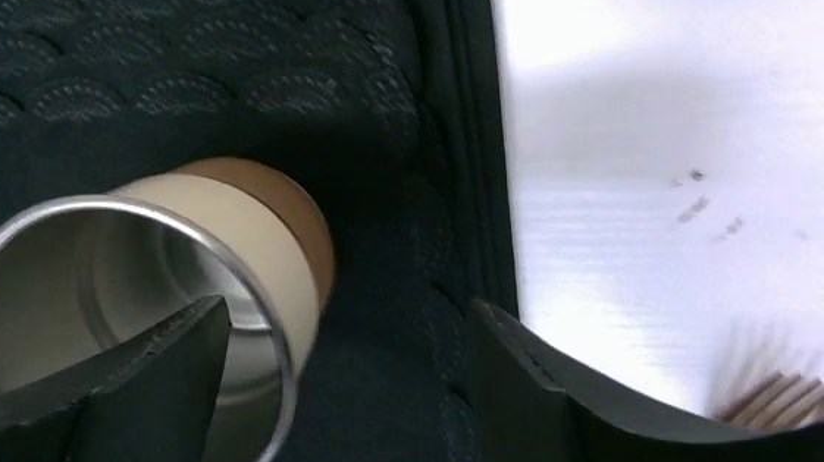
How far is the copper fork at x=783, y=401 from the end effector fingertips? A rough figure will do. 17cm
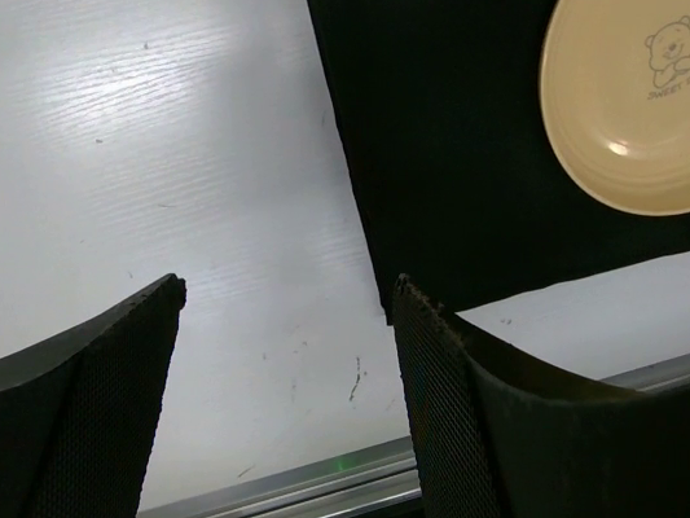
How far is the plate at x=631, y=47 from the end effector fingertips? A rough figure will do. 30cm
